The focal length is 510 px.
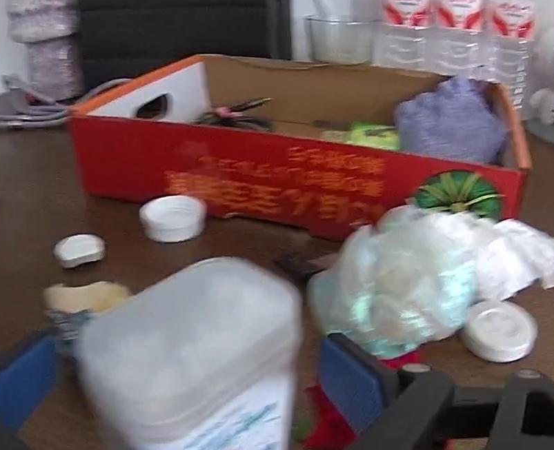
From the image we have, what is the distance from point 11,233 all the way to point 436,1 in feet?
1.603

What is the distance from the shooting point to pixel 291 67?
19.98 inches

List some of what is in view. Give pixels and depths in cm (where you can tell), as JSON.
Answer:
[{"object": "translucent white tub", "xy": [195, 376]}, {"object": "plastic bag", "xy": [395, 281], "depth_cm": 22.3}, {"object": "round lid", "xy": [498, 329], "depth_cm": 24.8}]

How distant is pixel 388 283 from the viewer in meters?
0.224

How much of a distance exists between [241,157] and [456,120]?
205 mm

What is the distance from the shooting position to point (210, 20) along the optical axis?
533mm

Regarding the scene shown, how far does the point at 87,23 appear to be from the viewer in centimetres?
57.3

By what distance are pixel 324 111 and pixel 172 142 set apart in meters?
0.223

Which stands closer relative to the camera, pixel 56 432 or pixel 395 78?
pixel 56 432

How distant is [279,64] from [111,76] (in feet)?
0.744

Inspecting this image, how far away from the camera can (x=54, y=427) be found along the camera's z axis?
199 mm

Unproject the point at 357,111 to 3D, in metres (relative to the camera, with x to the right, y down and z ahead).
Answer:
(0.083, -0.114, 0.509)

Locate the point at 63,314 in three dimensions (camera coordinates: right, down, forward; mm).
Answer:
(-104, 45, 235)

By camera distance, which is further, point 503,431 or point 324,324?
point 324,324

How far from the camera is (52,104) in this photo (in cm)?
58.9

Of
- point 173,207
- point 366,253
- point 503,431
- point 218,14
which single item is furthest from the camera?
point 218,14

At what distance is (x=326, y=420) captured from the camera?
7.47 inches

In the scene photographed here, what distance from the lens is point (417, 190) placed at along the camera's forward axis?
0.290 m
